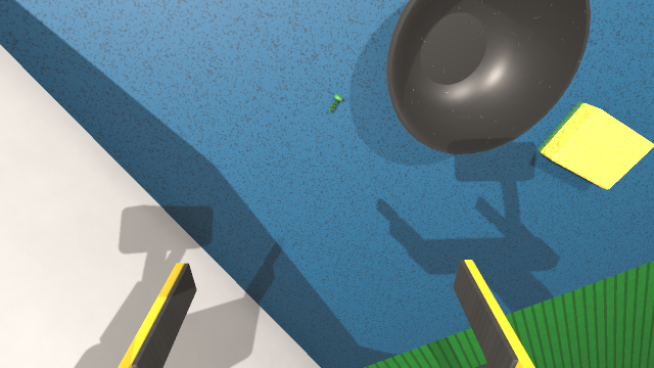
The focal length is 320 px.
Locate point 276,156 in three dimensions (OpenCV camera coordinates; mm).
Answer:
(-61, -32, 381)

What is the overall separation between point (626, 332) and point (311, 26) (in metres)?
2.86

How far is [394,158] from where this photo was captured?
39.7 centimetres

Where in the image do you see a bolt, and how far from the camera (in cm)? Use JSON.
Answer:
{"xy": [335, 102], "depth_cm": 34.7}

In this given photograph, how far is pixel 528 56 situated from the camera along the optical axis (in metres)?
0.32

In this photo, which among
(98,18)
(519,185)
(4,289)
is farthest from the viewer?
(519,185)

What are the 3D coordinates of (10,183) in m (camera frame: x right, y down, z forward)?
(-0.251, 0.000, 0.252)

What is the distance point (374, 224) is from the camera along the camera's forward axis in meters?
0.45

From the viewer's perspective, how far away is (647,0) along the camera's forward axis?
1.079 ft

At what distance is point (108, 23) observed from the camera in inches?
11.62

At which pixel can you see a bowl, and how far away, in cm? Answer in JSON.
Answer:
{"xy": [482, 67], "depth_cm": 34.3}

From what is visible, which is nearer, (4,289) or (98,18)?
(4,289)

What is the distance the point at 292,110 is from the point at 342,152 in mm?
79

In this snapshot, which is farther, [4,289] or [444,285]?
[444,285]

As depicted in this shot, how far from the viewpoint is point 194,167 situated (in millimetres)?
378

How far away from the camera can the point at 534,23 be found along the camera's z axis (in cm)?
30.2

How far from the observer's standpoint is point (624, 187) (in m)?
0.46

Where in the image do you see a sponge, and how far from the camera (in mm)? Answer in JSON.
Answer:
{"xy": [595, 145], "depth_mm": 378}

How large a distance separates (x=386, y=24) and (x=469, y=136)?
0.471 ft

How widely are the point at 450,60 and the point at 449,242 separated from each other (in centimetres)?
26.7
